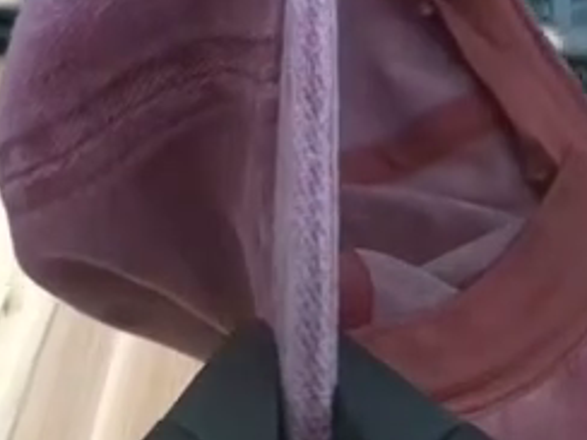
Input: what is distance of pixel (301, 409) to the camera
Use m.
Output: 0.085 m
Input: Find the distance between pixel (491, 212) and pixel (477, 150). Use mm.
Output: 15 mm
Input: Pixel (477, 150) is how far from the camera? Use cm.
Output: 19.2 cm
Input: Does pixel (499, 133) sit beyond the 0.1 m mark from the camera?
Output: Yep
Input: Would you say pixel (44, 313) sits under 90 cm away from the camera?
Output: Yep
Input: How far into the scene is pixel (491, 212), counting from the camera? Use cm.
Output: 19.0 cm
